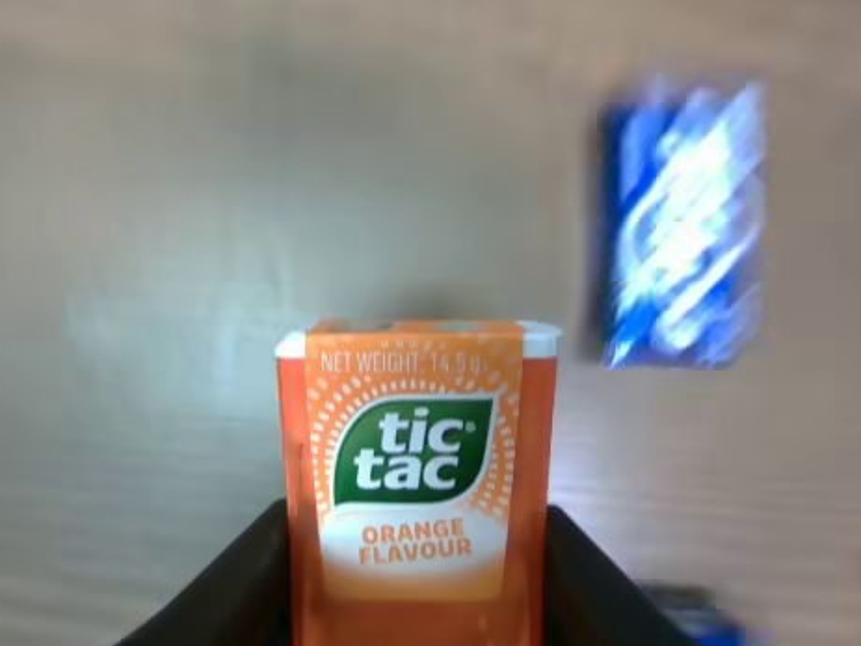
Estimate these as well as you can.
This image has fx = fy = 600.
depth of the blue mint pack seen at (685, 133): 204 millimeters
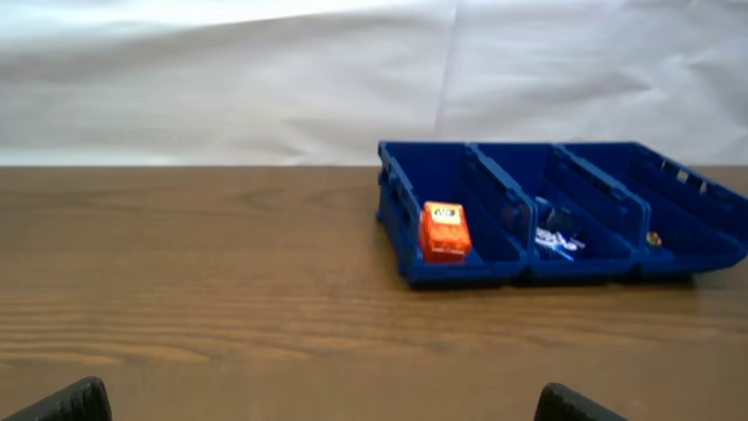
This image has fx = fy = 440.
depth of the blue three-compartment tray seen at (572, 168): 442 millimeters
